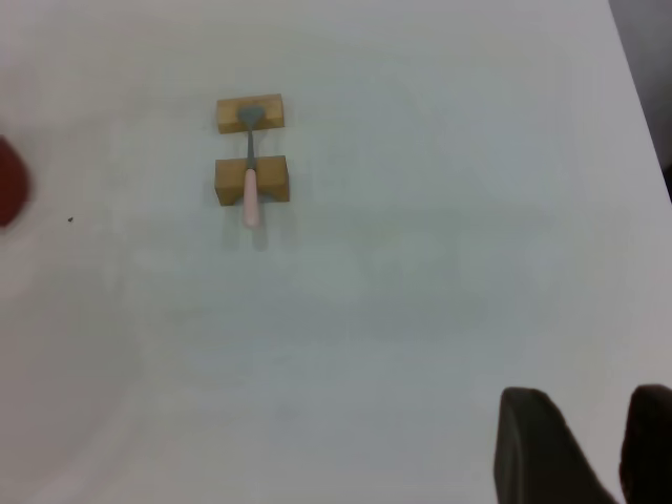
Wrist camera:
the spoon seen at (251, 185) depth (centimeters): 54.2
the spot at (134, 68) vs the spot at (298, 222) closest: spot at (298, 222)
Distance (the spoon seen at (251, 185), the spot at (134, 68)) (centimeters): 22.4
the spot at (361, 90) camera distance (centimeters): 64.1
range delta the spot at (145, 95) minus the spot at (334, 357) (centimeters): 14.1
